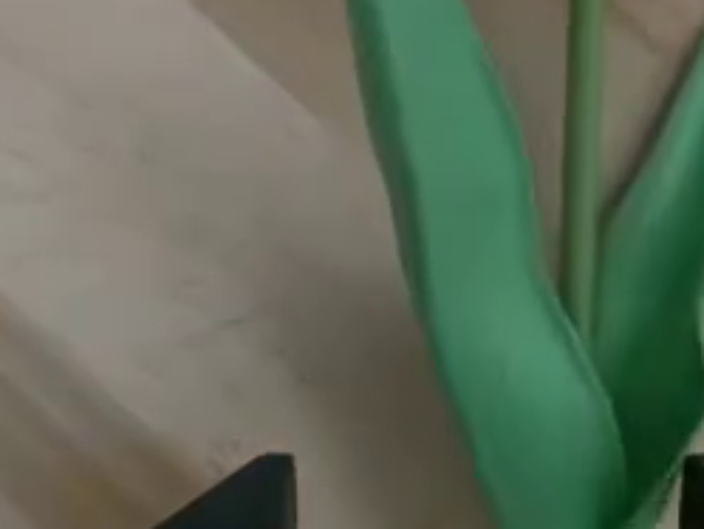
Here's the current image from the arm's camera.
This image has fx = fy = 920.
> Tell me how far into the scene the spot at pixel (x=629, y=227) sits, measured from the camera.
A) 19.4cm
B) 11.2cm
B) 11.2cm
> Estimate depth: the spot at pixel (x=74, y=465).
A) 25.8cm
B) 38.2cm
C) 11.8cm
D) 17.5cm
C) 11.8cm
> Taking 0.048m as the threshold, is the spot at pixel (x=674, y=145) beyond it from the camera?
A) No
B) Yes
B) Yes
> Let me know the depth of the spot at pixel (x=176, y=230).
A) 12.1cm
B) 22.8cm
A) 12.1cm
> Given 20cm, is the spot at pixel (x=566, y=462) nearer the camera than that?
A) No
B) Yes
B) Yes
